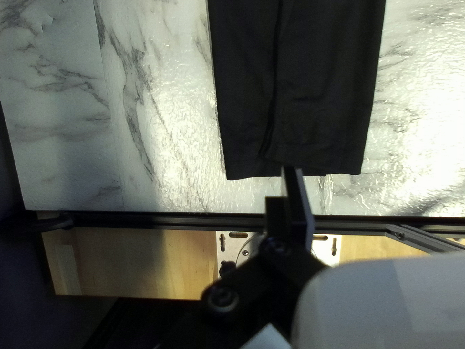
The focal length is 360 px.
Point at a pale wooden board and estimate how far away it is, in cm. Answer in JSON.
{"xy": [144, 263], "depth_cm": 57.4}
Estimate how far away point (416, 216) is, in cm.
50.0
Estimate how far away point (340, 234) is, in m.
0.505
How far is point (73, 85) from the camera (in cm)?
47.7
